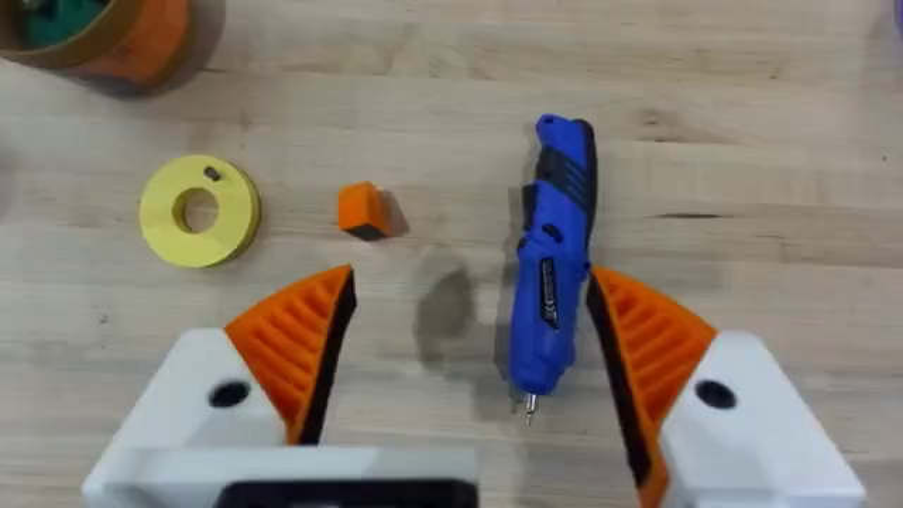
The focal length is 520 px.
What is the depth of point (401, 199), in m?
0.423
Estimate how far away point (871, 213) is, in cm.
41.7
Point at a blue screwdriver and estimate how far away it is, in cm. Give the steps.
Pixel: (559, 195)
Opposite edges: (543, 394), (565, 119)
Apparent size = sqrt((565 - 543)**2 + (394 - 119)**2) = 276 px
Real size ~ 20.4 cm
Depth = focal length * real size / apparent size = 520 * 20.4 / 276 = 38.4 cm
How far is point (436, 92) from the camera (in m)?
0.430
